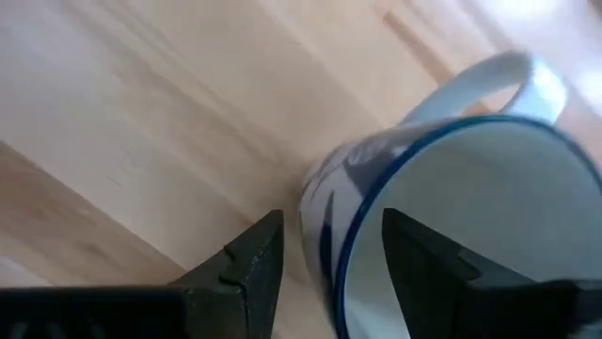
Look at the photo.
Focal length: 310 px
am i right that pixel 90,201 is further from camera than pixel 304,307 No
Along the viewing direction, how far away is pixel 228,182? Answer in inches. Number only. 6.5
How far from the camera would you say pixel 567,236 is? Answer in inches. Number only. 3.7
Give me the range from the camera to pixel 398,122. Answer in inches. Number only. 7.2
